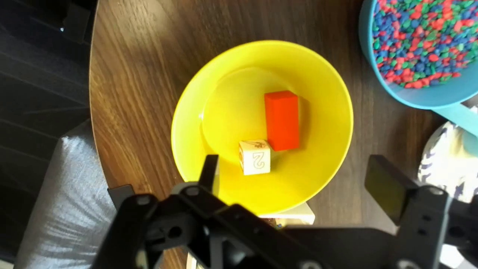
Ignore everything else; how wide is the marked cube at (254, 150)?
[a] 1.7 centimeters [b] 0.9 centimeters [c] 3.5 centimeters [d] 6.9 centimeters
[c]
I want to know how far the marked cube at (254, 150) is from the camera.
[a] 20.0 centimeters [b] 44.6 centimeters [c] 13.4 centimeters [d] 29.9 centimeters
[d]
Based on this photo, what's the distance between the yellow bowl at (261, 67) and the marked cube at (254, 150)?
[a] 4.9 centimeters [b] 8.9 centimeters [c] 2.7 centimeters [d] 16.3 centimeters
[b]
